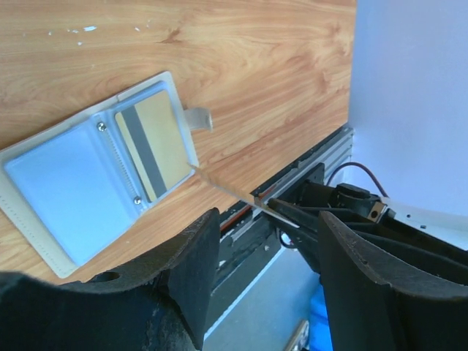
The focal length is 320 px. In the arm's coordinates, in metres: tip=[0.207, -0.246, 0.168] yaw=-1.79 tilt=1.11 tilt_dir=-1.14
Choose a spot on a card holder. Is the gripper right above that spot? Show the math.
Card holder: pixel (72, 182)
Going straight down, the gripper lands at: (85, 165)
Gap right in the image ≈ -0.011 m
Gap up in the image ≈ -0.011 m
Image right, in the arm's axes = (cos(yaw), sin(yaw)) = (cos(-1.79), sin(-1.79)) = (-0.217, -0.976)
Image up, in the arm's axes = (-sin(yaw), cos(yaw)) = (0.976, -0.217)
Move = gap right × image right + gap up × image up = -0.011 × (-0.217, -0.976) + (-0.011) × (0.976, -0.217) = (-0.008, 0.013) m
Goal = tip + move = (0.207, -0.246) + (-0.008, 0.013) = (0.199, -0.233) m
Length of the move = √((-0.008)² + 0.013²) = 0.015 m
Lined up (within 0.02 m)? 0.015 < 0.02, so yes
